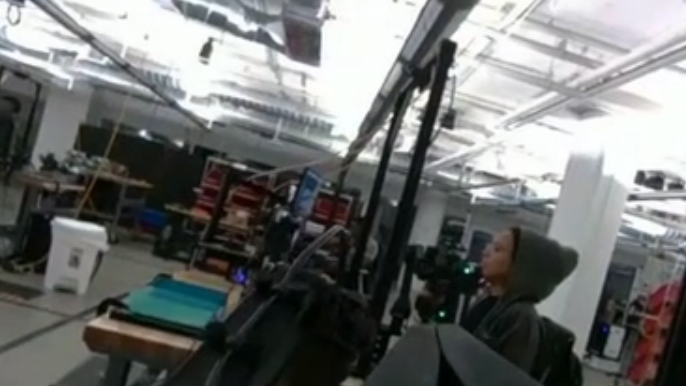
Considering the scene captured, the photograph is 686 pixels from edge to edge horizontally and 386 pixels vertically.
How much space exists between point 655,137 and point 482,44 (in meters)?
1.71

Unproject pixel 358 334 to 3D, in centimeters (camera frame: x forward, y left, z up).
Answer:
(47.8, -1.3, -11.3)

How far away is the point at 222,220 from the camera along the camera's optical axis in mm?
5014

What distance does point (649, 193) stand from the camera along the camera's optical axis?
5381 mm

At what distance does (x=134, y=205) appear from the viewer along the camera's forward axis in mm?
5725

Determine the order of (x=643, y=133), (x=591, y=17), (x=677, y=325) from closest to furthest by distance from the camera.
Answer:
1. (x=677, y=325)
2. (x=591, y=17)
3. (x=643, y=133)

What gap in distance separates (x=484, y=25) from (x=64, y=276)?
3.86 m

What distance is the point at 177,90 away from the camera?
5705 millimetres

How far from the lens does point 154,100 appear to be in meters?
5.76

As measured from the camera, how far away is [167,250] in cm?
566.7

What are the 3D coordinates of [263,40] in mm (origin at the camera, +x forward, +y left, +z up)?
(5391, 671, 1295)

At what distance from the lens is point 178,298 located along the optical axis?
2022 millimetres

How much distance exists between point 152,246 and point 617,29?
168.06 inches

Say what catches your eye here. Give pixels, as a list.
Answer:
- hooded person [516, 298]

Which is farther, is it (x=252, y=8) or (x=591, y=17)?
(x=252, y=8)

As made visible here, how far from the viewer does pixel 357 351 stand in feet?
1.57

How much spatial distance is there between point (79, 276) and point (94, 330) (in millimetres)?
3804

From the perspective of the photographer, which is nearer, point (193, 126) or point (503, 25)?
point (503, 25)
